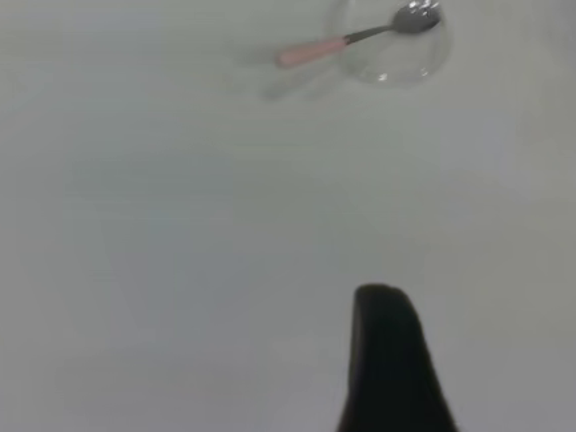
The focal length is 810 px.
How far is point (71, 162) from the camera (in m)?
0.528
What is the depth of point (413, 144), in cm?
54.9
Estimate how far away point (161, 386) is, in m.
0.473
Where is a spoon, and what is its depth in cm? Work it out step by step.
Pixel: (417, 16)
Opposite edges: (284, 67), (438, 9)
Span in the image = sqrt((438 - 284)^2 + (67 - 9)^2) = 165 px
Real span ≈ 12.4 cm
Depth = focal length * real span / span in the image = 810 * 12.4 / 165 = 60.9 cm
